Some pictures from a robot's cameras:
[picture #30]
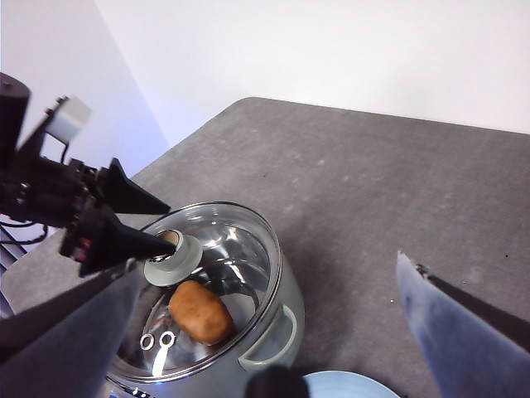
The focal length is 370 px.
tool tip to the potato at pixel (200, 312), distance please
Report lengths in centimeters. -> 34.2 centimetres
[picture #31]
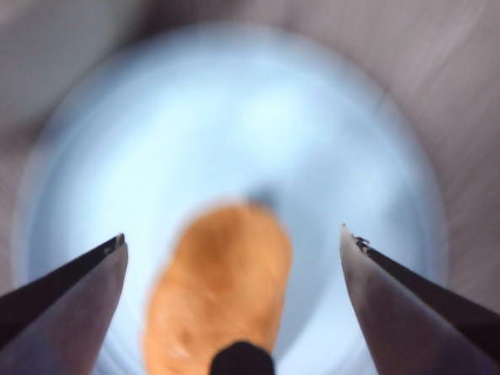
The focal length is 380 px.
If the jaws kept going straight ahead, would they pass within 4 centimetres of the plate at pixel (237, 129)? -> yes
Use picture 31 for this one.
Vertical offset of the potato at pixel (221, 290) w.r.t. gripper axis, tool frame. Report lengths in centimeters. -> down 2.7 centimetres
